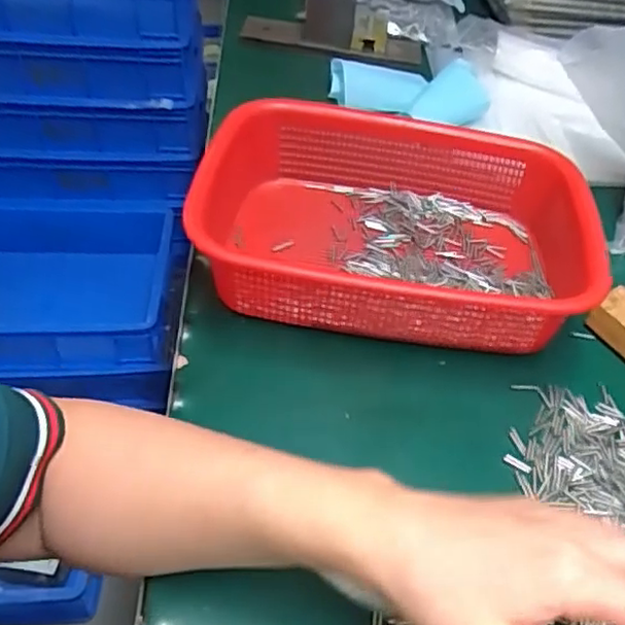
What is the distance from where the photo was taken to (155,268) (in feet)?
4.208

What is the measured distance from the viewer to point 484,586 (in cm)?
23.5

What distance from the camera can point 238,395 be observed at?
428 millimetres

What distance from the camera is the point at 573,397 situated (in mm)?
429

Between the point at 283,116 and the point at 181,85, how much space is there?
62.7cm

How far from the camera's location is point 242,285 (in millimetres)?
432

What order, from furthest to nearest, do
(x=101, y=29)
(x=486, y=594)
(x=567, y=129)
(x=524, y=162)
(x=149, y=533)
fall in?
(x=101, y=29) > (x=567, y=129) > (x=524, y=162) > (x=149, y=533) > (x=486, y=594)

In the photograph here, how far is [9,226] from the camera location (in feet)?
4.063

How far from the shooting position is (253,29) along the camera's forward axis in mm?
784

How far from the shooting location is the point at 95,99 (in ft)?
3.608

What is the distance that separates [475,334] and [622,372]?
0.119m

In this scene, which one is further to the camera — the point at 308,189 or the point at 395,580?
the point at 308,189

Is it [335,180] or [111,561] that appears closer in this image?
[111,561]

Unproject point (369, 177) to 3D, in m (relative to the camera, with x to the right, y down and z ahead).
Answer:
(0.052, -0.120, 0.569)

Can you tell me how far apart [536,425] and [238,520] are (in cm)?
22.0

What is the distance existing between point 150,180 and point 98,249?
16.9 centimetres

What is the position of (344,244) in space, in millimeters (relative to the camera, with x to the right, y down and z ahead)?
(28, -55, 516)

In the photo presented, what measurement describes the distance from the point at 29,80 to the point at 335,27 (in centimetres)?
56.5

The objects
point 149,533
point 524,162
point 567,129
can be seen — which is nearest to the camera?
point 149,533

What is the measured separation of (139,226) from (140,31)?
0.359 metres

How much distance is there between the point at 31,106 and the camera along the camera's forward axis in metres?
1.105

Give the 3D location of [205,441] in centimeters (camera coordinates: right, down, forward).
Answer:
(-5.1, 6.3, 33.0)

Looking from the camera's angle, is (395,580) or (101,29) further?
(101,29)
